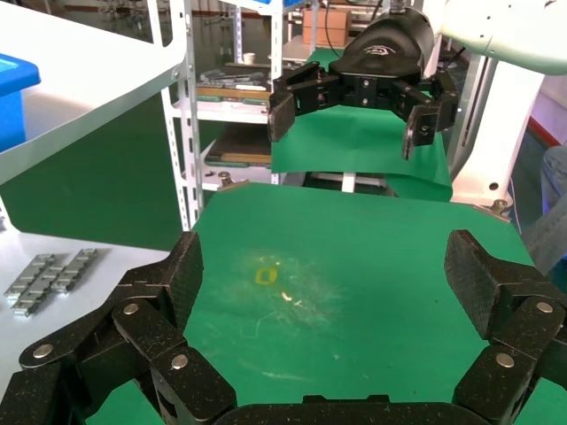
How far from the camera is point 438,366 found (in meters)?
0.462

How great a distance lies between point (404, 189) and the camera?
137.2 centimetres

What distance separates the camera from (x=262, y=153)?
187.9 cm

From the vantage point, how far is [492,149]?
177.2 cm

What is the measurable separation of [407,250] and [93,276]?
1.908ft

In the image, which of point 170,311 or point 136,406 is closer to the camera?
point 170,311

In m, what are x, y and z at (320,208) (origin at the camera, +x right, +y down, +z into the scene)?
(0.072, -0.008, 0.750)

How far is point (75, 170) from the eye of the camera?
2510 mm

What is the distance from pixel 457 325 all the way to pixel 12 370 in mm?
639

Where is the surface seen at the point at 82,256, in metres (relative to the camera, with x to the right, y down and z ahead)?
(-0.396, 0.087, 0.772)

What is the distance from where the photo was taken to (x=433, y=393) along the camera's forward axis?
43.1 centimetres

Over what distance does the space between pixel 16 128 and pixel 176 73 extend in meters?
0.294

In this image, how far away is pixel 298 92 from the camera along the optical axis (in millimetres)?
319

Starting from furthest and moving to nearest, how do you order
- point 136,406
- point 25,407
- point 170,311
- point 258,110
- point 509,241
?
point 258,110 > point 509,241 > point 136,406 > point 170,311 > point 25,407

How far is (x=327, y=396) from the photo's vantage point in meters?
0.426

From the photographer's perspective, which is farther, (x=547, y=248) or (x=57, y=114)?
(x=547, y=248)

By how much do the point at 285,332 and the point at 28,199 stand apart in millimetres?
2266

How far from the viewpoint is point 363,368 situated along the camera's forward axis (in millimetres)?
457

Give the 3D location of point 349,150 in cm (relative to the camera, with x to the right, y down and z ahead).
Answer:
(23.3, -22.0, 135.3)

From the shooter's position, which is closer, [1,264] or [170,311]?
[170,311]

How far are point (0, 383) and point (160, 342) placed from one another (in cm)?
61.9

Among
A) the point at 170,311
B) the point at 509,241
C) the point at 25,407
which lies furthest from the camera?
the point at 509,241

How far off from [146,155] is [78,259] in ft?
6.847
